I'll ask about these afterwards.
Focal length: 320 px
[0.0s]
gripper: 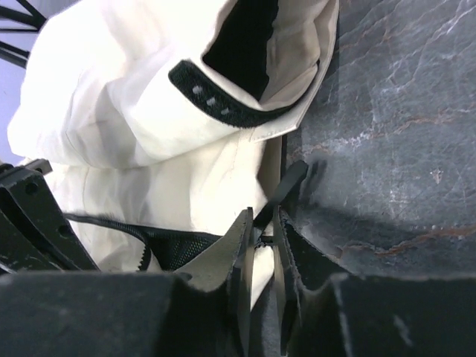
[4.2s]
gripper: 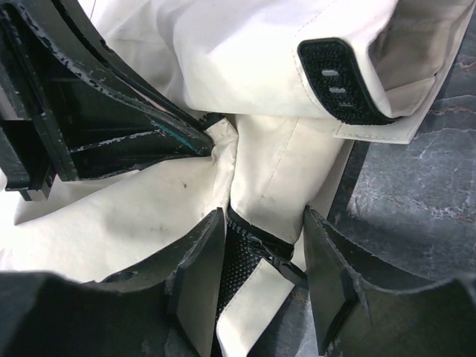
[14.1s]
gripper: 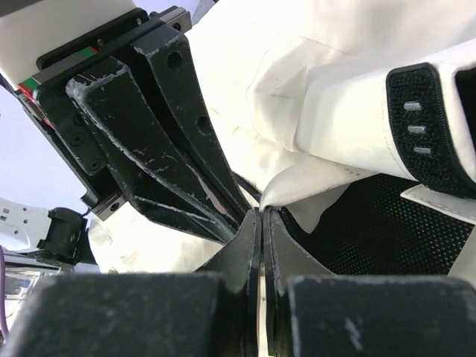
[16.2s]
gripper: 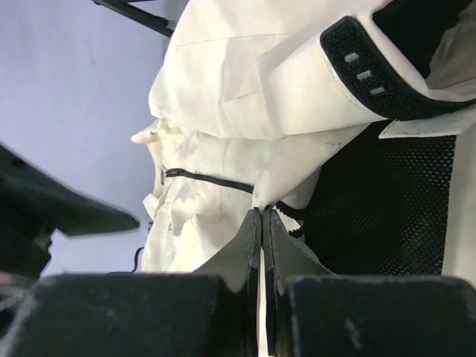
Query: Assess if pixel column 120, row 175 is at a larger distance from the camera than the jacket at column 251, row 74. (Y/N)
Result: Y
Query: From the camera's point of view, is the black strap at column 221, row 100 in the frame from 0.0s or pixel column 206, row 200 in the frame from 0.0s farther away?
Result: pixel column 206, row 200 in the frame from 0.0s
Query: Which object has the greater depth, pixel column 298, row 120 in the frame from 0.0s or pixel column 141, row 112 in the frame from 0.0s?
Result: pixel column 141, row 112 in the frame from 0.0s
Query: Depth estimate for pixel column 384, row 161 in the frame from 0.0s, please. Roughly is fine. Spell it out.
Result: twelve centimetres
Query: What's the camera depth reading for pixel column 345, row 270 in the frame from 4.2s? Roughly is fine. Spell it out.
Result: eight centimetres
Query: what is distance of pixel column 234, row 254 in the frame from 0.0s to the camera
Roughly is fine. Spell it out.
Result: nine centimetres
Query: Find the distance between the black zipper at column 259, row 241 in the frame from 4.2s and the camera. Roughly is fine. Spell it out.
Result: sixteen centimetres
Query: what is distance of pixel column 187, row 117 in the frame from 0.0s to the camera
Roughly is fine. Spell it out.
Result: fourteen centimetres
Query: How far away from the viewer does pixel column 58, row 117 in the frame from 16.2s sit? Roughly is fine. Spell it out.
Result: seventy-eight centimetres
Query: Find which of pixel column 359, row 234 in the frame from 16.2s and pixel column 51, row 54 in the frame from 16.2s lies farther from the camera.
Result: pixel column 51, row 54 in the frame from 16.2s
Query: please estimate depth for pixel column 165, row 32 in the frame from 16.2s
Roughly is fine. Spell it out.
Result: fifty centimetres
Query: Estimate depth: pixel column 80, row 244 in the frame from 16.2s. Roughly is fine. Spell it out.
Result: eighty-five centimetres
